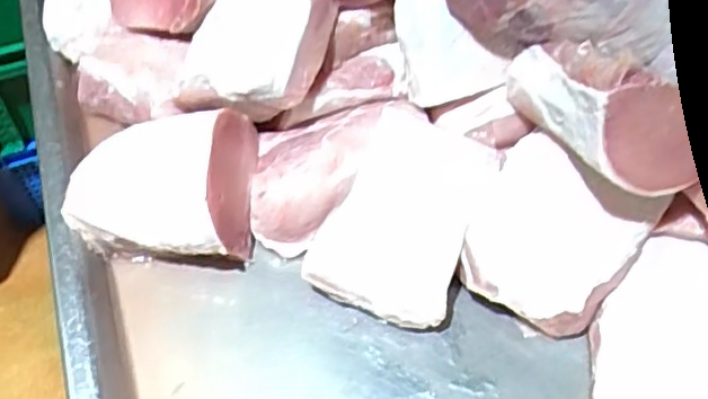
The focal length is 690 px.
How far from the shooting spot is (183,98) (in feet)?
2.070

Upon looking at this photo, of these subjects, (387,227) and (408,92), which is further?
(408,92)

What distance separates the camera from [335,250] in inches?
22.39

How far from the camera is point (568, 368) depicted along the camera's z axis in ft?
1.821

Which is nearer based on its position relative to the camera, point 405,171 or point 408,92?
point 405,171

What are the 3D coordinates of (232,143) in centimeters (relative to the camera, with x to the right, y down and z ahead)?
(-10.5, -4.9, 59.7)

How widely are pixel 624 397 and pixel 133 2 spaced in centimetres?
59.0

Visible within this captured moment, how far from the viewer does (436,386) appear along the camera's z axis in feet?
1.778

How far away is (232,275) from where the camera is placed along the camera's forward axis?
61.5 cm

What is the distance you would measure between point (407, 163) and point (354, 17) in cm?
16.2

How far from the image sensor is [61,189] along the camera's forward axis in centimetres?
64.4

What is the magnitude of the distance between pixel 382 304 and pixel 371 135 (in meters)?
0.154

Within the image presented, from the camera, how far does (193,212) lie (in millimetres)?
551

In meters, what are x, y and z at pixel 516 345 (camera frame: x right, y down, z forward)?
(0.135, 0.121, 0.567)

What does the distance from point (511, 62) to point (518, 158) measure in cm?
8.4

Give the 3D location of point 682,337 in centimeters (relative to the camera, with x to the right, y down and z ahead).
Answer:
(25.2, 10.6, 52.6)

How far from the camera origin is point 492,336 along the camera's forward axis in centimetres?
57.2

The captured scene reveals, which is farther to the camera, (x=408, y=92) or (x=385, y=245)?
(x=408, y=92)

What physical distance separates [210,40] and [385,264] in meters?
0.279

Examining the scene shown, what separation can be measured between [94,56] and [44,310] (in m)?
1.022

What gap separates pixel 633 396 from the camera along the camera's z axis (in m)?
0.515
